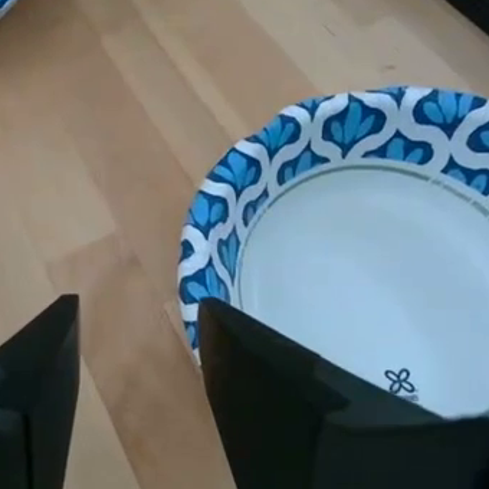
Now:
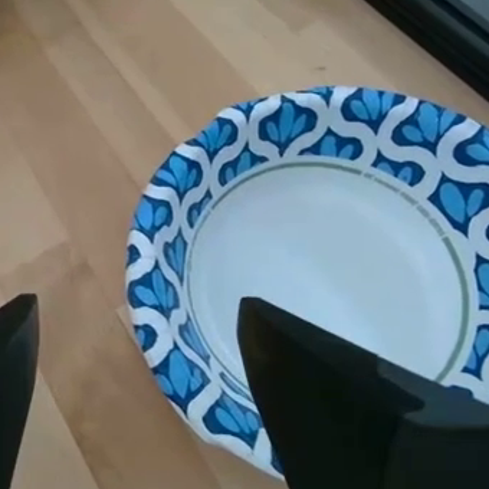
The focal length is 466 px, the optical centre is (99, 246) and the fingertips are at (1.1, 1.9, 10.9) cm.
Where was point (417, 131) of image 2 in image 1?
out of view
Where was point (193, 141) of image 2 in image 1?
[253, 138]
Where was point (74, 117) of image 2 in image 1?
[128, 109]
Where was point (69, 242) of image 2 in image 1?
[119, 234]
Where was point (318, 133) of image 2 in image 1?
[385, 135]
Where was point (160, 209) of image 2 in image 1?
[216, 205]
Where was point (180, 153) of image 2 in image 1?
[239, 149]
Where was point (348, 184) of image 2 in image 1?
[415, 190]
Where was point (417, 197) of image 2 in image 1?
out of view
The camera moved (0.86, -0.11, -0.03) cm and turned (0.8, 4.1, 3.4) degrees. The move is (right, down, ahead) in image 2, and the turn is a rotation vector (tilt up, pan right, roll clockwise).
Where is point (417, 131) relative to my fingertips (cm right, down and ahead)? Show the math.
Same point in image 1: out of view, so can't triangulate
Estimated depth: about 21.5 cm
Right of the camera: about 14.9 cm
Down from the camera: about -5.4 cm
From the fingertips = (right, down, depth) - fingertips = (14.9, -5.4, 21.5) - (1.1, 1.9, 10.9) = (13.8, -7.3, 10.6) cm
If I closed now, would that point be between the fingertips? no
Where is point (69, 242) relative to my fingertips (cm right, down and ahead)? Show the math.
Same point in image 1: (119, 234)
Lens distortion: small
Corrected for the turn = (119, 234) rotated by (-0.8, -4.1, -3.4) degrees = (85, 240)
Parallax in x = 85 - 69 = 16 px
Pixels from centre = 85 - 99 = -14 px
Depth = (focal length * move right - pixels from centre * move ahead) / parallax = (466 * 0.86 - (-14) * (-0.03)) / 16 = (400.76 - 0.42) / 16 = 400.34 / 16 = 25.0 cm
Right of the camera = (x - centre x) * depth / focal length = (69 - 99) * 25.0 / 466 = -1.6 cm
Down from the camera = (y - centre y) * depth / focal length = (242 - 246) * 25.0 / 466 = -0.2 cm
From the fingertips = (right, down, depth) - fingertips = (-1.6, -0.2, 25.0) - (1.1, 1.9, 10.9) = (-2.7, -2.1, 14.1) cm
If I closed now, would that point be between the fingertips? no
